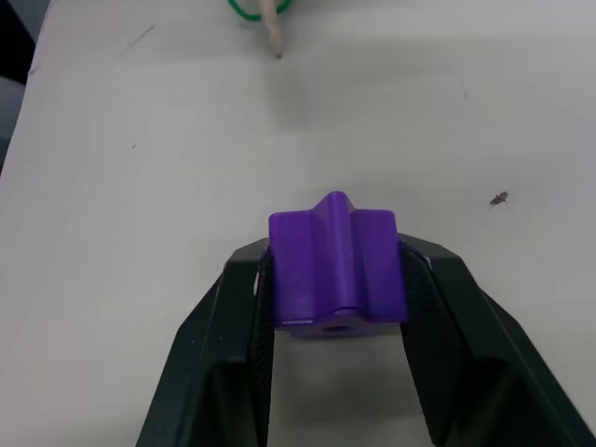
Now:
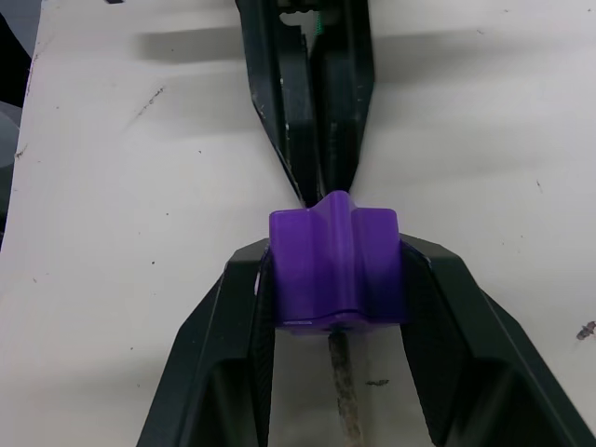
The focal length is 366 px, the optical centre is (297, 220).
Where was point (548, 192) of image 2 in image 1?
[473, 101]
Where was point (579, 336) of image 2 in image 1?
[492, 203]
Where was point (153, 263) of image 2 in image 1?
[133, 144]
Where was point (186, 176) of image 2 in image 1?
[167, 85]
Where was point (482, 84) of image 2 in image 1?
[423, 24]
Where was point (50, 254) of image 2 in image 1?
[50, 138]
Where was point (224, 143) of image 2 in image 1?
[201, 63]
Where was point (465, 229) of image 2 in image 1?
[398, 125]
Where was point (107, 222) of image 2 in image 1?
[99, 116]
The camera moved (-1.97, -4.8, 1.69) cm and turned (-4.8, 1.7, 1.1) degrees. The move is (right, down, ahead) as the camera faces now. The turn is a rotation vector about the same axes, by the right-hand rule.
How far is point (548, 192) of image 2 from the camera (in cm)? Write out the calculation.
Same point in image 1: (473, 101)
Lens distortion: small
With the camera's turn undone = (473, 101) rotated by (4.8, -1.7, -1.1) degrees = (462, 65)
Disparity in y = 65 - 192 = -127 px
Pixels from centre = 65 - 220 = -155 px
Depth = (focal length * move down - pixels from centre * move ahead) / disparity = (366 * (-4.8) - (-155) * 1.69) / (-127) = (-1756.8 - (-261.95)) / (-127) = -1494.85 / (-127) = 11.8 cm
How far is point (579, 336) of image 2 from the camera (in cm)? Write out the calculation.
Same point in image 1: (492, 203)
Lens distortion: small
With the camera's turn undone = (492, 203) rotated by (4.8, -1.7, -1.1) degrees = (479, 169)
Disparity in y = 169 - 336 = -167 px
Pixels from centre = 169 - 220 = -51 px
Depth = (focal length * move down - pixels from centre * move ahead) / disparity = (366 * (-4.8) - (-51) * 1.69) / (-167) = (-1756.8 - (-86.19)) / (-167) = -1670.61 / (-167) = 10.0 cm
